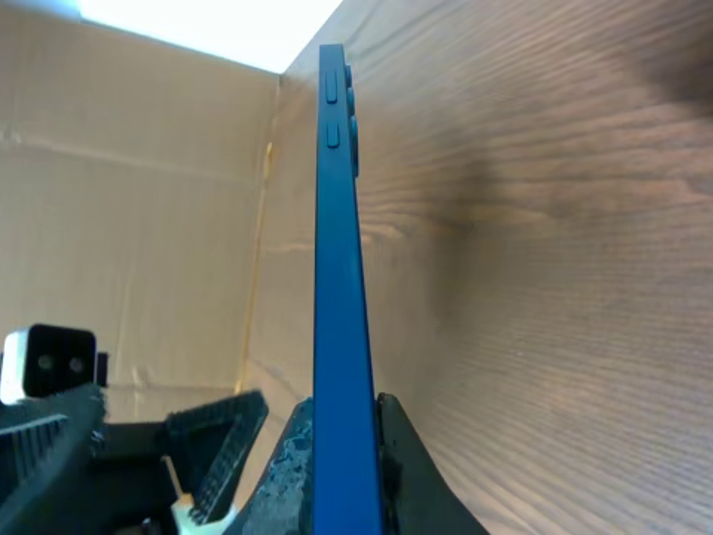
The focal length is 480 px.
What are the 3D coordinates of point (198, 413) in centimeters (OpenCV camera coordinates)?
(-9.1, 8.4, 27.1)

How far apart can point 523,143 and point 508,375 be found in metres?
0.15

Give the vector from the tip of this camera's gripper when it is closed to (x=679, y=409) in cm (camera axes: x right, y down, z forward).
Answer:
(14.4, 2.7, 11.9)

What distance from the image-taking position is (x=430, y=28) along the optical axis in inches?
17.37

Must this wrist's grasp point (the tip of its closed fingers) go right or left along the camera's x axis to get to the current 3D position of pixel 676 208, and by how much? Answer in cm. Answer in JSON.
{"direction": "right", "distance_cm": 15.1}

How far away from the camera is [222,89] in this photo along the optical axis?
33.22 inches

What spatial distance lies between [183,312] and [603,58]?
0.73 m

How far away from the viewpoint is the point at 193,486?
0.865 feet

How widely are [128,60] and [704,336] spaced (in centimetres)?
86.8

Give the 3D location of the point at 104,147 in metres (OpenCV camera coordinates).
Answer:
(-0.416, -0.198, 0.771)

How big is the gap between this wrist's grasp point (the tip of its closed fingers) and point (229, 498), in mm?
195

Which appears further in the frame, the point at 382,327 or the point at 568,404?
the point at 382,327

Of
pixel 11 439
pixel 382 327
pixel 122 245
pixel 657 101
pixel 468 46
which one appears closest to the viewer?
pixel 11 439

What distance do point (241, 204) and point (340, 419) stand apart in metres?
0.84

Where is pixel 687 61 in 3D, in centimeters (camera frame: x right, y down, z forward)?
(15.4, -9.6, 23.1)

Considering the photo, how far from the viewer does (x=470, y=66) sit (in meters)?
0.38

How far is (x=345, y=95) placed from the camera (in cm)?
11.4

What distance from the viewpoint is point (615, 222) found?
0.25 meters

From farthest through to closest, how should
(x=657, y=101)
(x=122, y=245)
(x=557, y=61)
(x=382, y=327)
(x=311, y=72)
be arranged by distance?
1. (x=122, y=245)
2. (x=311, y=72)
3. (x=382, y=327)
4. (x=557, y=61)
5. (x=657, y=101)

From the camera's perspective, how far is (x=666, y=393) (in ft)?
0.72

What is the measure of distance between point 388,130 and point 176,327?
536 mm

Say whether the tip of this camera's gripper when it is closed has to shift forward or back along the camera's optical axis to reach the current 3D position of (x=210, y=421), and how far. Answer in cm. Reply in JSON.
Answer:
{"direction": "forward", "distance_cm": 17.2}

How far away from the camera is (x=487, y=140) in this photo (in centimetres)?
34.9

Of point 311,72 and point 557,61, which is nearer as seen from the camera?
point 557,61

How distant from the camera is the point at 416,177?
1.409 feet

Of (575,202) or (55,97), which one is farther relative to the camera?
(55,97)

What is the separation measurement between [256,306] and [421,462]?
0.80 m
